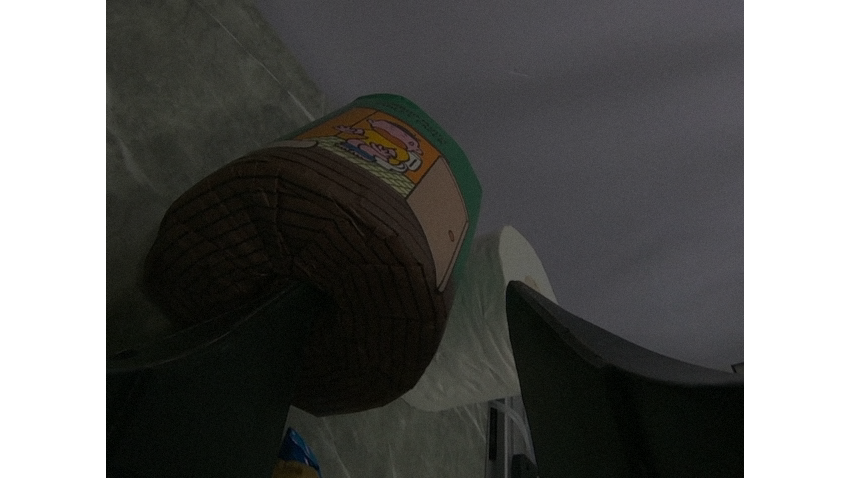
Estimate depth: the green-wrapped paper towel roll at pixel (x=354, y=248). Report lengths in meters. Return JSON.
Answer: {"estimate_m": 0.11}
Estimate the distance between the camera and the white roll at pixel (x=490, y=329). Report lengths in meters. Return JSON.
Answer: {"estimate_m": 0.22}
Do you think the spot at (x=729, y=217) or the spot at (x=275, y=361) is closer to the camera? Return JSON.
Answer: {"estimate": "spot at (x=275, y=361)"}
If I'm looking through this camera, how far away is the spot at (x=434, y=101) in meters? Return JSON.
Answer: {"estimate_m": 0.36}
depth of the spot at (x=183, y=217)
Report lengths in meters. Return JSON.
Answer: {"estimate_m": 0.12}
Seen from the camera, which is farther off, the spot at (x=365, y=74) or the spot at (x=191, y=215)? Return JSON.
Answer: {"estimate": "spot at (x=365, y=74)"}
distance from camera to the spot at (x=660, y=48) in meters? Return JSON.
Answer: {"estimate_m": 0.31}
